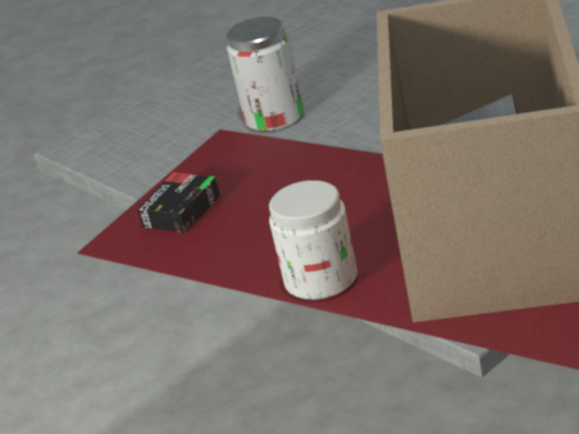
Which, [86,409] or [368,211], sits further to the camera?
[86,409]

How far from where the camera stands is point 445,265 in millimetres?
1343

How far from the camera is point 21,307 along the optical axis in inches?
116.91

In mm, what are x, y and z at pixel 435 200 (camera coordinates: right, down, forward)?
(143, -16, 1301)

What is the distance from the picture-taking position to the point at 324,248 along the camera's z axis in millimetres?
1409

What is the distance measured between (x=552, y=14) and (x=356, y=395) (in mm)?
1215

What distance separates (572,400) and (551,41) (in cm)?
106.7

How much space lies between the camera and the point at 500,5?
1.496 meters

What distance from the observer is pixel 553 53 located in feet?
4.815

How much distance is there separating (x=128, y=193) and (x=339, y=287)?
1.337 feet

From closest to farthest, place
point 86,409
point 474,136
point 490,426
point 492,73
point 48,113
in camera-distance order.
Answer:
point 474,136
point 492,73
point 490,426
point 86,409
point 48,113

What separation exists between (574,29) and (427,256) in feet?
2.221

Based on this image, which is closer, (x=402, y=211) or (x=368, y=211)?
(x=402, y=211)

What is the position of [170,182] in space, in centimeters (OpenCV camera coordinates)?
(-15.0, -4.4, 167.2)

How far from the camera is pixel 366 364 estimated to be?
2568 mm

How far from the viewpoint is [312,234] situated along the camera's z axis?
4.583ft

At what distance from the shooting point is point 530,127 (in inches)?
49.35

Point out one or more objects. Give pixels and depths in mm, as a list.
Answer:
- box [178,202]: 1624 mm
